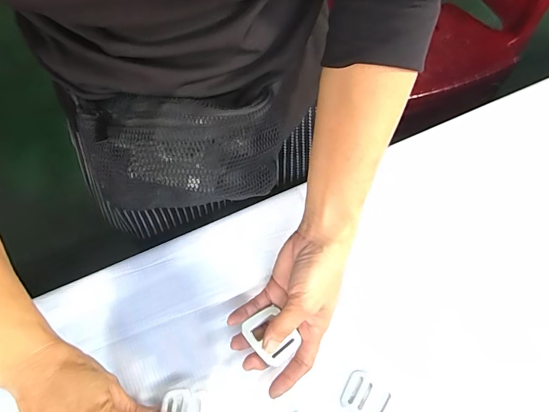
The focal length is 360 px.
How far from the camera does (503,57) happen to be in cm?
93.0

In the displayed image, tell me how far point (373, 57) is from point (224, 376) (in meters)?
0.305

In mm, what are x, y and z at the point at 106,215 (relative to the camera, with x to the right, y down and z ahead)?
(-251, 15, 531)

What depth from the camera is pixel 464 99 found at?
107.6cm

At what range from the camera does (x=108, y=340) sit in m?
0.353

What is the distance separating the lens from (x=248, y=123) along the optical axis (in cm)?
30.3

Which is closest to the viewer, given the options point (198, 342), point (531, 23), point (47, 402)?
point (47, 402)

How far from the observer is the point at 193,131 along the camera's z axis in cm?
28.2

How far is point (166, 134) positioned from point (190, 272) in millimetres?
164

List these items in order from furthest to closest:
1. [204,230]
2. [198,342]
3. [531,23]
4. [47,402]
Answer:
[531,23]
[204,230]
[198,342]
[47,402]

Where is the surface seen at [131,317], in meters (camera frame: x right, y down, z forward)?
(-0.145, 0.113, 0.363)

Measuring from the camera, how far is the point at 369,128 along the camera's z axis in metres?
0.282

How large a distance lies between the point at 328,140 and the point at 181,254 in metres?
0.206

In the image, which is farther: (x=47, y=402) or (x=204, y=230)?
(x=204, y=230)

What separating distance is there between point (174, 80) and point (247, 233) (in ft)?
0.636

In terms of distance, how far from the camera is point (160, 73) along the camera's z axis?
265mm

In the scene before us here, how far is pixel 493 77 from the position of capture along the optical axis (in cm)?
98.2

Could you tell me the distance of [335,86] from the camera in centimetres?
29.0

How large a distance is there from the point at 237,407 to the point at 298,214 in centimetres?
20.1

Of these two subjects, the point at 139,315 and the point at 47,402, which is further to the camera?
the point at 139,315

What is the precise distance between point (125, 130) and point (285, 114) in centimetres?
15.1

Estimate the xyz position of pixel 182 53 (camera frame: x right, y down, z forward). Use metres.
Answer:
(-0.066, -0.109, 0.255)

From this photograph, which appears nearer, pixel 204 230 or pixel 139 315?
pixel 139 315
